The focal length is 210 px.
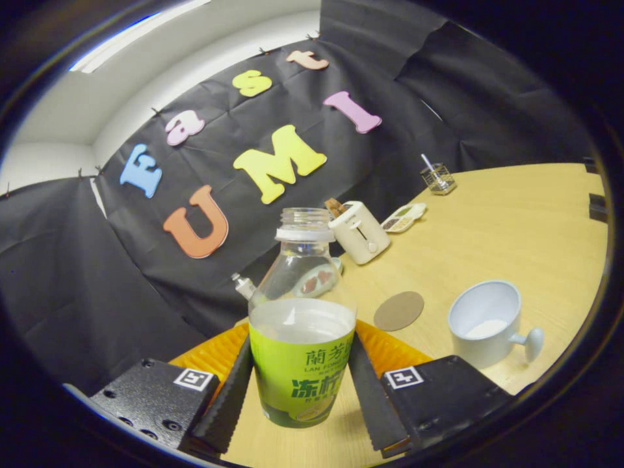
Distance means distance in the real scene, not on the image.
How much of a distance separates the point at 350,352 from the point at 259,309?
6.1 cm

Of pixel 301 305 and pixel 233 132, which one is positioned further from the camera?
pixel 233 132

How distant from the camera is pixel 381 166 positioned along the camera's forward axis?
83.7 centimetres

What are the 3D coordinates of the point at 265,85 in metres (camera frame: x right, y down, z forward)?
(-0.229, -0.895, 0.796)

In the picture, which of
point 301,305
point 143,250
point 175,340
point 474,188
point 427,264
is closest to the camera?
point 301,305

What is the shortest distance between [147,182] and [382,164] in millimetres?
1158

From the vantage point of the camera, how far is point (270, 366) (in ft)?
0.285

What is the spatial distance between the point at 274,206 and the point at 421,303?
27.04 inches

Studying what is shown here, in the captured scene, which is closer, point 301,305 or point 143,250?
point 301,305

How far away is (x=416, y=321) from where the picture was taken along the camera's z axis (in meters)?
0.277

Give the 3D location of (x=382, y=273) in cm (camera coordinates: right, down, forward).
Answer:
(17.5, 11.2, 49.0)

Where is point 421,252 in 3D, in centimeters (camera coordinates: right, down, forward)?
(26.6, 5.0, 45.6)

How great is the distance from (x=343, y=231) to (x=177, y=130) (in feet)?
3.386

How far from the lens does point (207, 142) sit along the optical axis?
0.811 m

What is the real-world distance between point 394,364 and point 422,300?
0.288 metres

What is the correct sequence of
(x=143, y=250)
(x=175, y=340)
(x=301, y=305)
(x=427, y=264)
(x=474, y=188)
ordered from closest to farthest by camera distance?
1. (x=301, y=305)
2. (x=427, y=264)
3. (x=474, y=188)
4. (x=175, y=340)
5. (x=143, y=250)

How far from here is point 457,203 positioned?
20.59 inches

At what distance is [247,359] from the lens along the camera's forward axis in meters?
0.093

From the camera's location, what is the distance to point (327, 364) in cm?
8.6

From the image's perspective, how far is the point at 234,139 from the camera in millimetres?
819

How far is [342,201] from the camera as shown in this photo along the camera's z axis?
83.7 centimetres

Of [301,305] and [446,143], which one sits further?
[446,143]

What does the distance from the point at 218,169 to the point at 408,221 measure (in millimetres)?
805
